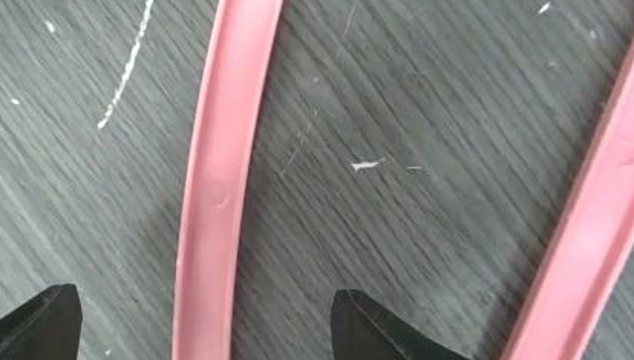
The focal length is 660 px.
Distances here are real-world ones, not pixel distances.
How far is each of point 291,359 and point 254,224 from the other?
0.128 ft

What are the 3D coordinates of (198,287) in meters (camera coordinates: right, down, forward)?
(-0.033, 0.029, 0.178)

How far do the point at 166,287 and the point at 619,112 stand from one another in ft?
0.40

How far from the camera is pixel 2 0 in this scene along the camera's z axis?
17.5 centimetres

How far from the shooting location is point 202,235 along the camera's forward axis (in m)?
0.18

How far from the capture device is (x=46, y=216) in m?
0.18

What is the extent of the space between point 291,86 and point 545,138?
0.07 m

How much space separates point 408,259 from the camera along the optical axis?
0.18 m

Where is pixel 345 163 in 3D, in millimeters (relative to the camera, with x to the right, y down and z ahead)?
(7, -4, 178)

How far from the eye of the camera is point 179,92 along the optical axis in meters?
0.18

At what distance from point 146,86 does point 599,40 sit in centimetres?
11.4

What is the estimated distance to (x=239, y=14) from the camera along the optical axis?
172 mm

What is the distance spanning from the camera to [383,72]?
6.95 inches

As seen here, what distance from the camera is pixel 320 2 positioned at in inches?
6.90

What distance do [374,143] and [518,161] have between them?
36 millimetres

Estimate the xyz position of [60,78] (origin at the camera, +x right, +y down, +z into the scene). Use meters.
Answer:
(-0.071, -0.028, 0.177)

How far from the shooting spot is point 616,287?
181mm

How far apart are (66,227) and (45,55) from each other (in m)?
0.05
